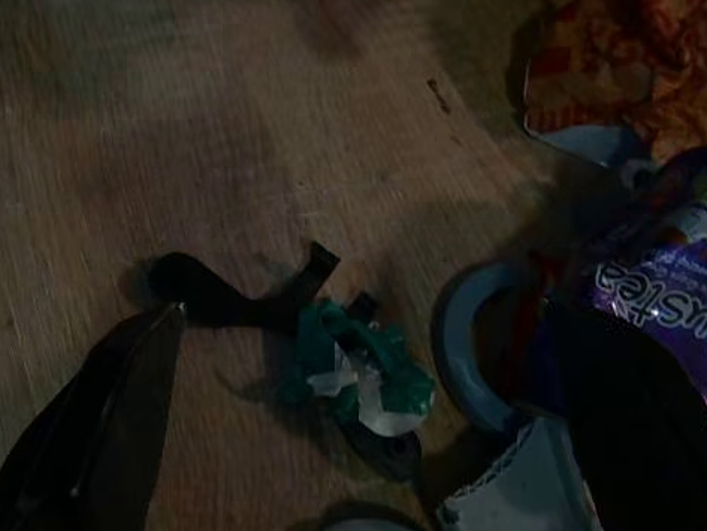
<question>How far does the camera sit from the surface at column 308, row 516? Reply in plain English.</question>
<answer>Roughly 175 mm from the viewpoint.</answer>
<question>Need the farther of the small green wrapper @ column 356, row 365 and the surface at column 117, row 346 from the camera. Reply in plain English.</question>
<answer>The small green wrapper @ column 356, row 365 is the farther one.</answer>
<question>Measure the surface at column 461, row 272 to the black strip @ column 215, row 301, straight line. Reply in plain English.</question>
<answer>I get 84 mm.</answer>
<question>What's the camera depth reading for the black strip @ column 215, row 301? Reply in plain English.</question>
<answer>Depth: 185 mm.</answer>
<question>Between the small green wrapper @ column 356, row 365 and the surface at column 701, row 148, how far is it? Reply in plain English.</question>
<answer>About 133 mm apart.</answer>
